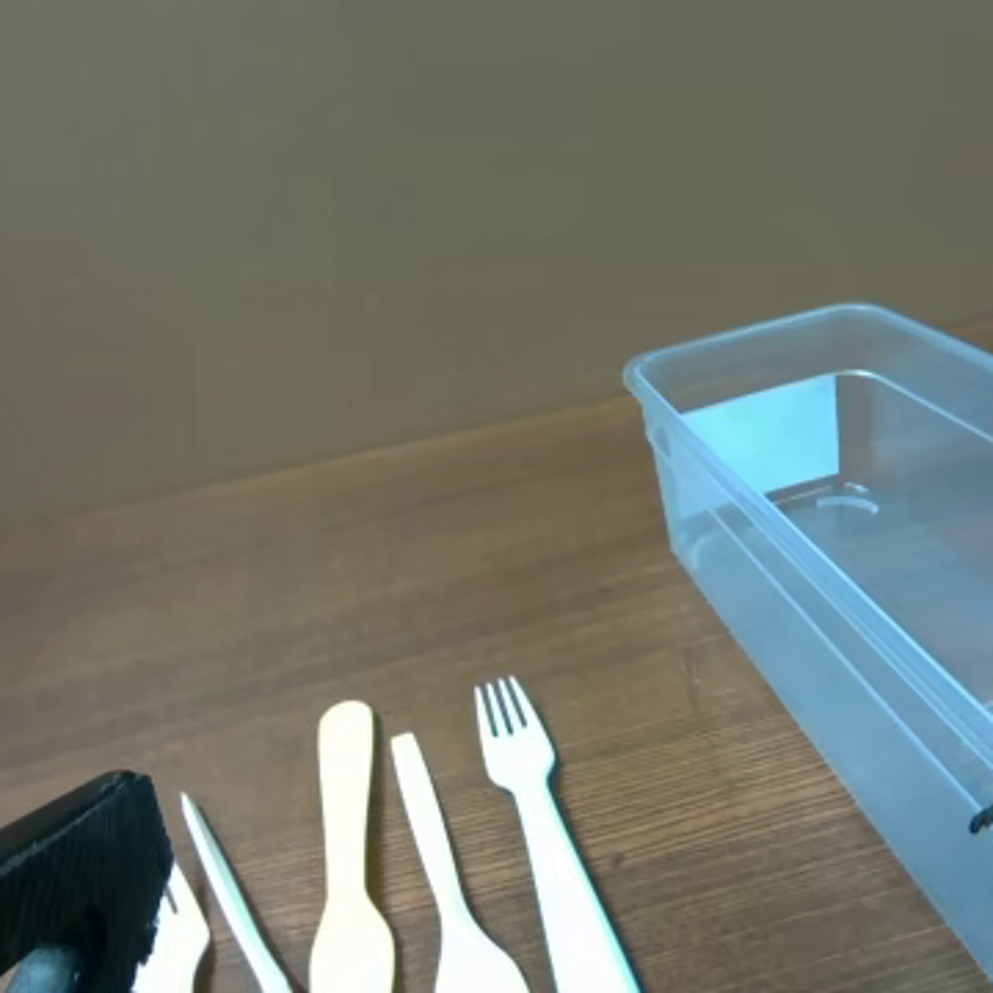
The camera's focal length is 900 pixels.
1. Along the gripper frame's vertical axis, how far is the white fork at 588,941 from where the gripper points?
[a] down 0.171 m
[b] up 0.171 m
a
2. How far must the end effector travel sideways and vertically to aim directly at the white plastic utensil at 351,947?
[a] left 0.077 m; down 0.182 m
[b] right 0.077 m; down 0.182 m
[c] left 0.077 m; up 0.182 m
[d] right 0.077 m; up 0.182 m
a
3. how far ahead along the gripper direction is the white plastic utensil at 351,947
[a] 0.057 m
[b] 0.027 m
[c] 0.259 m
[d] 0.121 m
d
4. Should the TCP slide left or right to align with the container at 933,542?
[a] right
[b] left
a
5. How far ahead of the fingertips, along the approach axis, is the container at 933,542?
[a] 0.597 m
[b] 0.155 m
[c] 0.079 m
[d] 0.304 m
d
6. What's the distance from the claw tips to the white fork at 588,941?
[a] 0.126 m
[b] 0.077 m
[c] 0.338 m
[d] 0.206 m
d
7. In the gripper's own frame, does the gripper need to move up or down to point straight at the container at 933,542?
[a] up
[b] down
b
